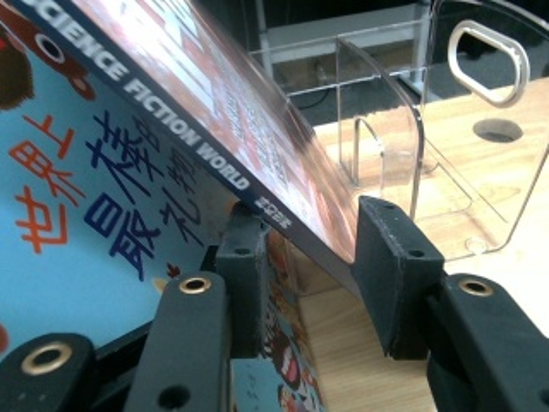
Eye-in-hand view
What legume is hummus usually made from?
Chickpeas
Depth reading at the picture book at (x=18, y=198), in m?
0.089
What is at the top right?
A clear plastic holder
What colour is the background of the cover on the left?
The cover's background is light blue.
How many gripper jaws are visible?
Two
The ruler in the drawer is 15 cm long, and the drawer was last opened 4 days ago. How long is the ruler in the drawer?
The ruler in the drawer is 15 cm long.
